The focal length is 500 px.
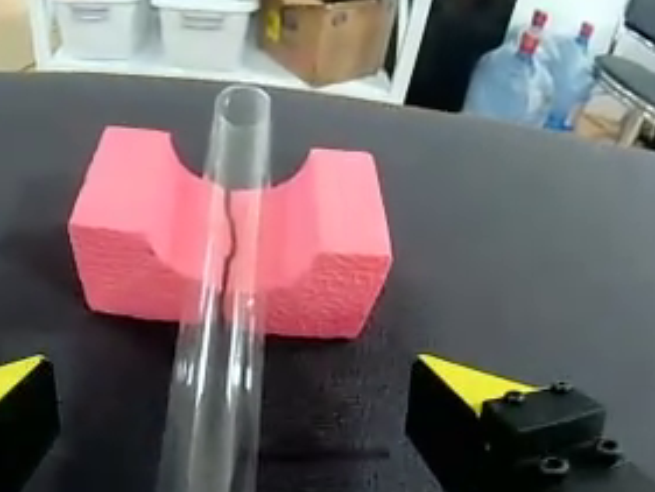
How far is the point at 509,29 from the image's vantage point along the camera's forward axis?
1.563 metres

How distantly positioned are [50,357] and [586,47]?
205.1 cm

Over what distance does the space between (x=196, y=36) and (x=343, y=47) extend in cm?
43.7

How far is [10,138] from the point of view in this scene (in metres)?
0.177

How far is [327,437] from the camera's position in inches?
4.98

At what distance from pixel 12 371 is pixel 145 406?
4.1 centimetres

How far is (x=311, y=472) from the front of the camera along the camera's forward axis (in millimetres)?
118

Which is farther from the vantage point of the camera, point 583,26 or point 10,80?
point 583,26

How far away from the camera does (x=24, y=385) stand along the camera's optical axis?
85mm

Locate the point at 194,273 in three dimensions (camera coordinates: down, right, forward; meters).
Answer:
(0.008, -0.034, 0.125)

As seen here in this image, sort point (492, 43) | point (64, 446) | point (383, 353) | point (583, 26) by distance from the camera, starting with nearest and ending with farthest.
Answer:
1. point (64, 446)
2. point (383, 353)
3. point (492, 43)
4. point (583, 26)

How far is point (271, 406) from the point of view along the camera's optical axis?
0.129 metres

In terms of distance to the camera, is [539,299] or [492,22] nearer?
[539,299]

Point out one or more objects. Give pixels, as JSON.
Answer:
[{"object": "test tube", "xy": [208, 441]}]

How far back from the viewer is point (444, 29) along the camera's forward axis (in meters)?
1.484

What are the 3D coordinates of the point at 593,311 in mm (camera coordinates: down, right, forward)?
(29, 110, 181)

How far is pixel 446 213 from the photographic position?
0.202 metres

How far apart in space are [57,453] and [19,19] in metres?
2.467
